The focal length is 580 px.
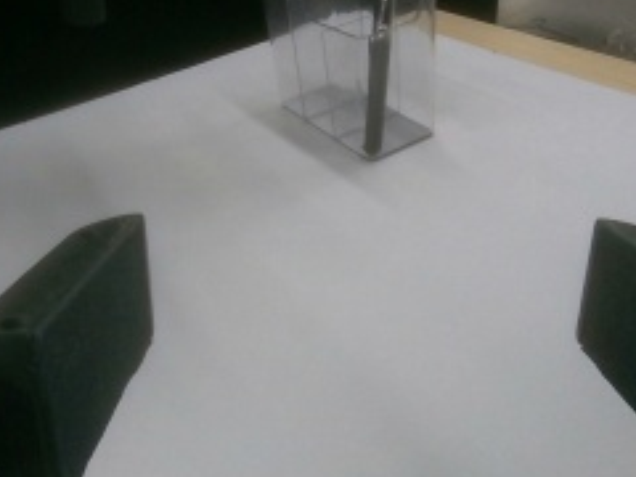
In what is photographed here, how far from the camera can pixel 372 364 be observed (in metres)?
0.26

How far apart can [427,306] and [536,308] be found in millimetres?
50

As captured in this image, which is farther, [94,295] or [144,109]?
[144,109]

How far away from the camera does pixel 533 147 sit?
0.38 metres

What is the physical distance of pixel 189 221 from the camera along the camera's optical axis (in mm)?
354

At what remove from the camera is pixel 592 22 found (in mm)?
2108

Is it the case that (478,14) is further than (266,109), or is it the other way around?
(478,14)

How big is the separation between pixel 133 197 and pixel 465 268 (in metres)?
0.22

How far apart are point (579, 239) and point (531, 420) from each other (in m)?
0.12

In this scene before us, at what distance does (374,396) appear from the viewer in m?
0.24

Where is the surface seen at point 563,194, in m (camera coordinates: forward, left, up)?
(0.334, -0.142, 0.026)

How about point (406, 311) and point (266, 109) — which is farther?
point (266, 109)

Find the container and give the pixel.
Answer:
[335,59]

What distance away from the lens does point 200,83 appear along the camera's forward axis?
51.5cm

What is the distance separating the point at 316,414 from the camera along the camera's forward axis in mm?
240

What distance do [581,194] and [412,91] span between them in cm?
12.1

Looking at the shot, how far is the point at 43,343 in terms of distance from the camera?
6.5cm

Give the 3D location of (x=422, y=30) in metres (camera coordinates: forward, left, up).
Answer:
(0.348, -0.064, 0.128)
